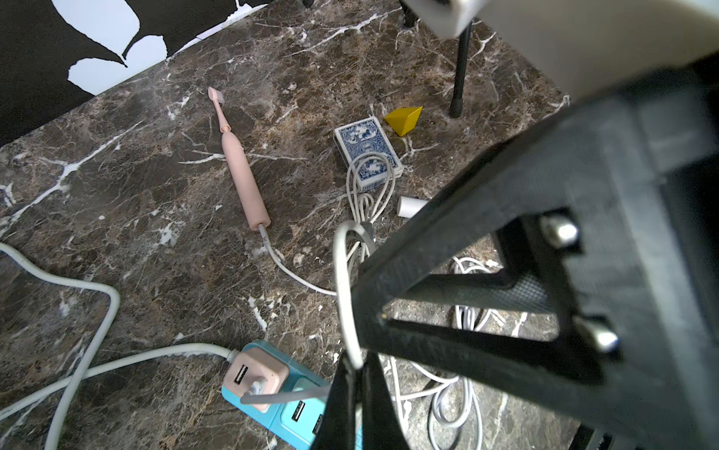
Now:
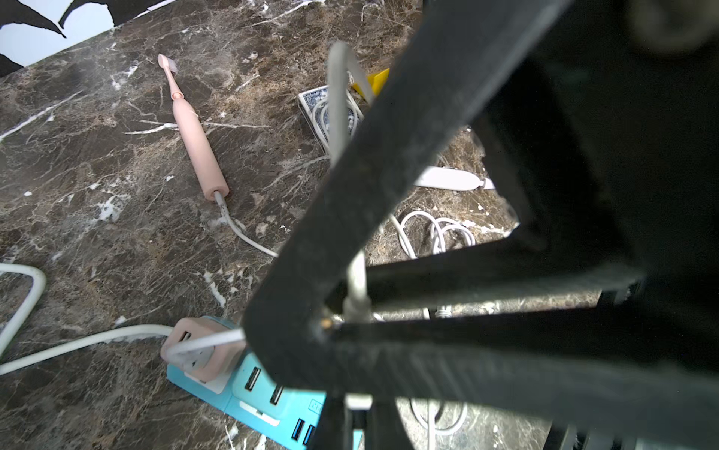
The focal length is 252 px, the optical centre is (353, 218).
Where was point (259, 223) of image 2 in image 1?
[296, 254]
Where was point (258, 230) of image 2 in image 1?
[296, 260]
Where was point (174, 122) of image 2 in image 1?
[222, 153]
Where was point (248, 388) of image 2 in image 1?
[295, 419]
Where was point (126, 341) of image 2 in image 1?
[184, 355]
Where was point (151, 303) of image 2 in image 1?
[204, 323]
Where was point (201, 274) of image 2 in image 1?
[246, 299]
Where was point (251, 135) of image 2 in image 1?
[290, 167]
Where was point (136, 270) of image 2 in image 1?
[191, 292]
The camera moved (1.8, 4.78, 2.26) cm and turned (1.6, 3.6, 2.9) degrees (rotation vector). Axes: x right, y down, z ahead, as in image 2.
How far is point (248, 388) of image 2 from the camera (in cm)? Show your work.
In image 1: (295, 419)
Lens distortion: small, but non-square pixels can throw off triangulation
Depth ≈ 16.0 cm
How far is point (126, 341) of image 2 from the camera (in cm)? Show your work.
In image 1: (184, 355)
Lens distortion: small, but non-square pixels can throw off triangulation
Depth ≈ 22.5 cm
